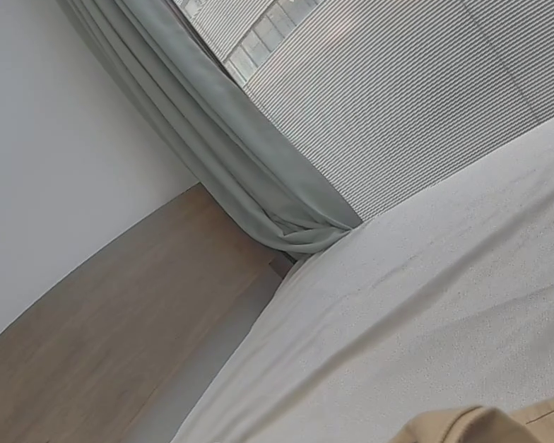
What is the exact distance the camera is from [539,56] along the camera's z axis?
2.626 ft

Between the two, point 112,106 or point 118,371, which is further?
point 112,106

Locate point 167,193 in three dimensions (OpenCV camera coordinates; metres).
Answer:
(-0.385, -0.099, 1.354)

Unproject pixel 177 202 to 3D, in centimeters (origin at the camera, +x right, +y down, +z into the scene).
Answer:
(-34.1, -6.5, 131.4)

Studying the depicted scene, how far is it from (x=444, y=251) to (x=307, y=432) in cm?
35.8

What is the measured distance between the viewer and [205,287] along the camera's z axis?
47.54 inches

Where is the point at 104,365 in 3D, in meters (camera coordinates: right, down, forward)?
(-0.469, 0.351, 0.942)

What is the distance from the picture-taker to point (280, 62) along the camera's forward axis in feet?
4.099

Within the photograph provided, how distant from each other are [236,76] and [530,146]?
3.418 feet

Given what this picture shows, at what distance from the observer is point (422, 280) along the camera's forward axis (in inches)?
21.25

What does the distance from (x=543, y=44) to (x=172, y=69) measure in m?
1.156

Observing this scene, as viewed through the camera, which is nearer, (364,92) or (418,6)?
(418,6)

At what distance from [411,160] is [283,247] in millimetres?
531

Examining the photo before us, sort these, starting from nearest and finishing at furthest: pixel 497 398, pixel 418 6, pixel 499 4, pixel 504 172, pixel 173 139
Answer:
pixel 497 398, pixel 504 172, pixel 499 4, pixel 418 6, pixel 173 139

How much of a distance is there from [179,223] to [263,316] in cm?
41.9

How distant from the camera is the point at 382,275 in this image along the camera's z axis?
69.4cm

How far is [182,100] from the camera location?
1.281 metres

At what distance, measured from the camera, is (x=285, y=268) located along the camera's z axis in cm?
141.0

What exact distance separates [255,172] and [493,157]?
0.767 metres

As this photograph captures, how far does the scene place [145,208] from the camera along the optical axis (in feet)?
4.213

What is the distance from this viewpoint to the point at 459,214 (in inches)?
25.93

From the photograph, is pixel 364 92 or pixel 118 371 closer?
pixel 118 371

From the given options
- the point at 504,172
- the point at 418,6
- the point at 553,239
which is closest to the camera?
the point at 553,239
